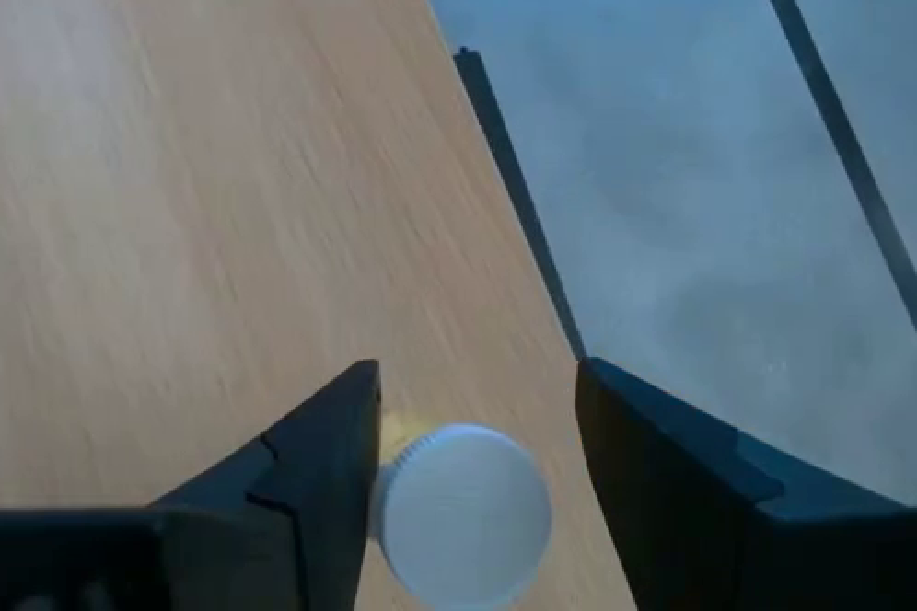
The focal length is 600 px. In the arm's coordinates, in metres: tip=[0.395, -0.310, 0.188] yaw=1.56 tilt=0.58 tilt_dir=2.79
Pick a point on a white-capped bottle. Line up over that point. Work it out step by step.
White-capped bottle: at (464, 514)
Where the gripper would land: (435, 384)
Error right in the picture ≈ -0.010 m (measured parallel to the ground, though from here the point appears right of the landing spot)
Error up in the picture ≈ -0.019 m
Picture right, in the arm's axes = (cos(yaw), sin(yaw)) = (cos(1.56), sin(1.56)) = (0.011, 1.000)
Picture up, in the arm's axes = (-sin(yaw), cos(yaw)) = (-1.000, 0.011)
Move = error right * picture right + error up * picture up = -0.010 * (0.011, 1.000) + (-0.019) * (-1.000, 0.011) = (0.019, -0.010) m
Goal = tip + move = (0.395, -0.310) + (0.019, -0.010) = (0.414, -0.320) m
Distance to move = sqrt(0.019^2 + (-0.010)^2) = 0.021 m
Lined up before moving (within 0.02 m)? 0.021 >= 0.02, so no
